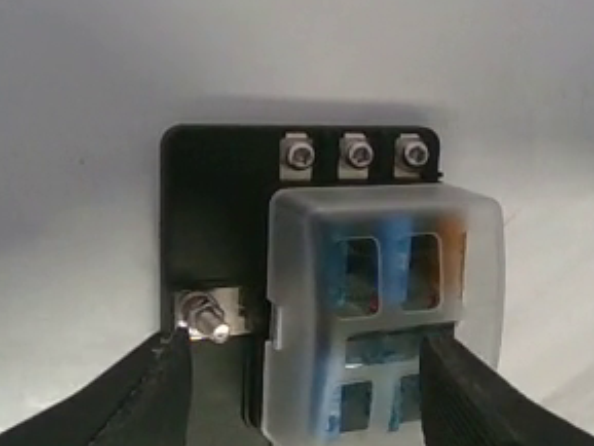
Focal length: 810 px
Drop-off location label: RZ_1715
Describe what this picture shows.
A black fuse box with a cloudy see-through cover and metal screw terminals sits near two dark gripper fingers against a pale background.

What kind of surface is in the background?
It is a plain, pale grey or whitish surface.

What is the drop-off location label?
RZ_1715

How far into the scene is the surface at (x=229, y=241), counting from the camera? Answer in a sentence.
The surface at (x=229, y=241) sits about 7.4 in away.

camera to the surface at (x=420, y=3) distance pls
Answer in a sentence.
The surface at (x=420, y=3) sits about 7.9 in away.

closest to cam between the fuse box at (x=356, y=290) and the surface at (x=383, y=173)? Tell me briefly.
Should be the fuse box at (x=356, y=290).

